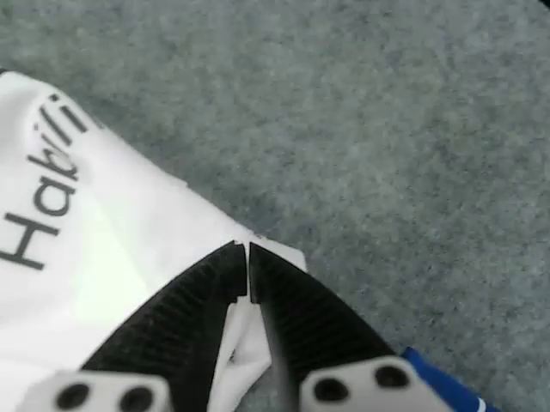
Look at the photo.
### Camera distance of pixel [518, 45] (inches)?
Roughly 7.7 inches.

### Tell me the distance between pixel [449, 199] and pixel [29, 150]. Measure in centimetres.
Roughly 17.9 centimetres in a straight line.

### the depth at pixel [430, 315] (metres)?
Close to 0.184 metres.

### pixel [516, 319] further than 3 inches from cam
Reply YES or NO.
YES

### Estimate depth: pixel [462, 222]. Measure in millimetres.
Roughly 188 millimetres.

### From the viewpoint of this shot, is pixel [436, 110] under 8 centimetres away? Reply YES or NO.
NO

